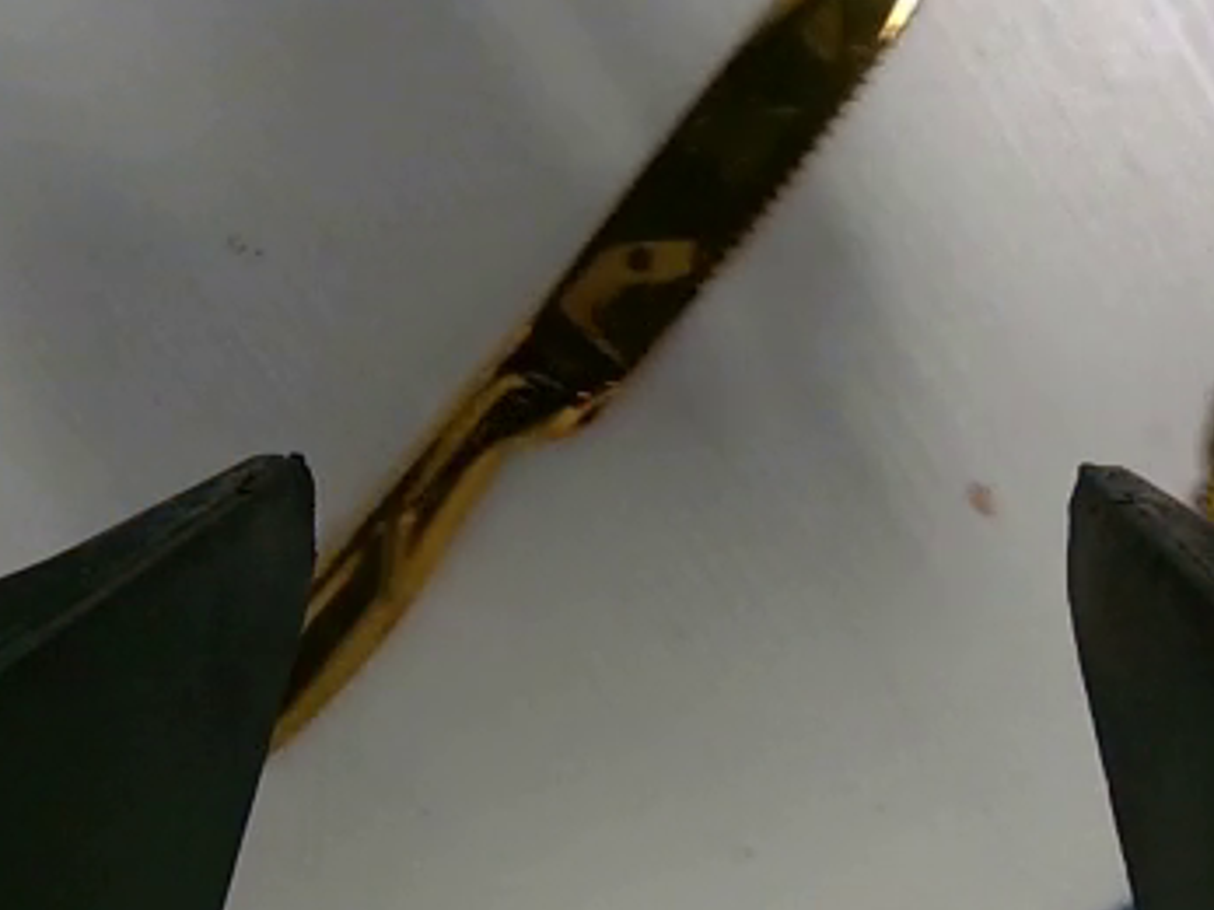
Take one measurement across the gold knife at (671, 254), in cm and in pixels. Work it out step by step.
Actual size ≈ 1.8 cm
Endpoints: (612, 207), (705, 281)
Size in the image = √((705 − 612)² + (281 − 207)²) = 119 px
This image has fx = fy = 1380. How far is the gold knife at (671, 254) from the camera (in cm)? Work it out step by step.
Depth = focal length × actual size / size in the image = 1380 × 1.8 / 119 = 20.9 cm
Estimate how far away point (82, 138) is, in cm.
20.2
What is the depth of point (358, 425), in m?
0.218
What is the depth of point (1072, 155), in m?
0.202
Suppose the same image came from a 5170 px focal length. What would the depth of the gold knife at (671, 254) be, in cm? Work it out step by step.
Depth = focal length × actual size / size in the image = 5170 × 1.8 / 119 = 78.2 cm
